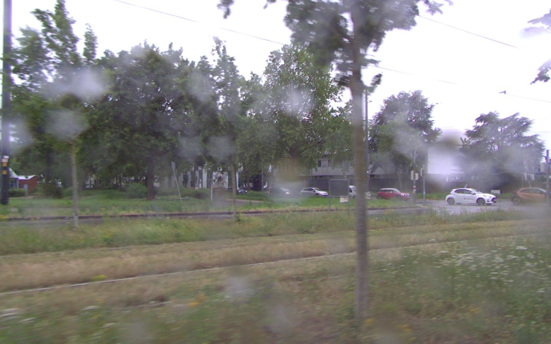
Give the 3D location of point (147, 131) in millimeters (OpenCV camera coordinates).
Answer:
(-9468, -2898, 26212)

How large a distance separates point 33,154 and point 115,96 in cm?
844

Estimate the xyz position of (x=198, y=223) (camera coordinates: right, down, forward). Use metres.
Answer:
(-2.40, 1.55, 11.18)

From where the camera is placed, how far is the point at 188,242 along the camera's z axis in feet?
28.3

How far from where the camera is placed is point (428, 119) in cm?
6423

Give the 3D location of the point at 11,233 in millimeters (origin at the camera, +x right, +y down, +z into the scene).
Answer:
(-6356, 1417, 8256)

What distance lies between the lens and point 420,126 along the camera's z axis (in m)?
64.8

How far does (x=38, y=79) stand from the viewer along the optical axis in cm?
944

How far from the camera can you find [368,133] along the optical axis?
69908 mm

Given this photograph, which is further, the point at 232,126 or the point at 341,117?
the point at 341,117

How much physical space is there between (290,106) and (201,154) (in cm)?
1704

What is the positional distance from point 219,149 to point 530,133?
292ft

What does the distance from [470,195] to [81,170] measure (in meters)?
55.7

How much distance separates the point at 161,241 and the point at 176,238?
0.87m

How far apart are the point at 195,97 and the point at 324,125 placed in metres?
33.4

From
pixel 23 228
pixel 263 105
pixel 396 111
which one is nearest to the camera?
pixel 23 228

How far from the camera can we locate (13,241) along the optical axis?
7804 millimetres

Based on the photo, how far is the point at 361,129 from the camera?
66.2 meters

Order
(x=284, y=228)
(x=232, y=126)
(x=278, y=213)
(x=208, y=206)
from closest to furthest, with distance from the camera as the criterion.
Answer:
(x=284, y=228), (x=232, y=126), (x=278, y=213), (x=208, y=206)

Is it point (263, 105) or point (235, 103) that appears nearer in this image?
point (235, 103)

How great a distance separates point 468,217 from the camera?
16.9m

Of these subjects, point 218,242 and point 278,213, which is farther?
point 278,213

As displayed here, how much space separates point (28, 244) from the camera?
26.1ft
